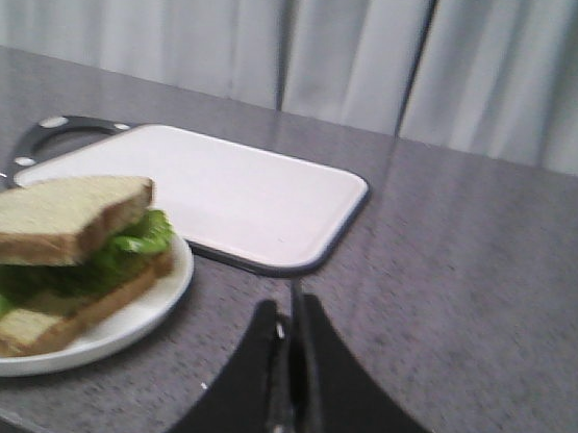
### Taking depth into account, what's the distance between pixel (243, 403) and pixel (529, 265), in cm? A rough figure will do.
About 46 cm.

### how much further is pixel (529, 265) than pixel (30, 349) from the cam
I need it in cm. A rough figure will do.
About 19 cm.

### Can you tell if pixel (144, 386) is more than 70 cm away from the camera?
No.

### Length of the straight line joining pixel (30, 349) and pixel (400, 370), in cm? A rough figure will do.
About 22 cm.

